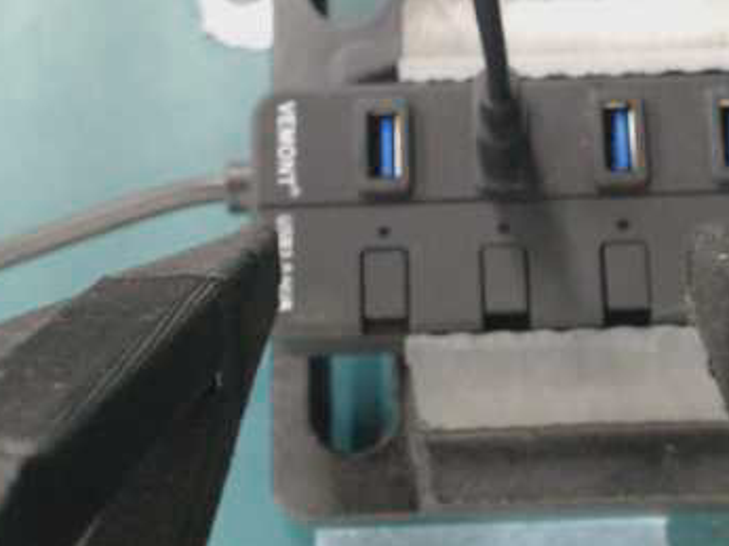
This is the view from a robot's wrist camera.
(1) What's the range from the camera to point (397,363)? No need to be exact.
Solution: In this image, the depth of point (397,363) is roughly 28 centimetres.
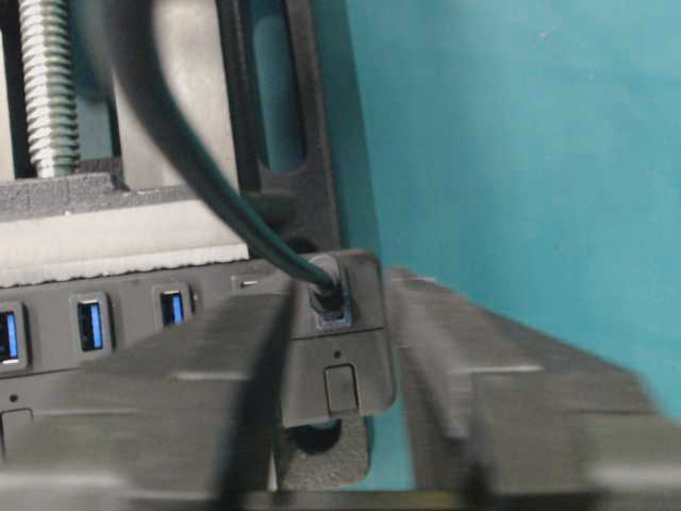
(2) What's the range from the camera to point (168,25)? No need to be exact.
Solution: In this image, the depth of point (168,25) is roughly 21 centimetres.
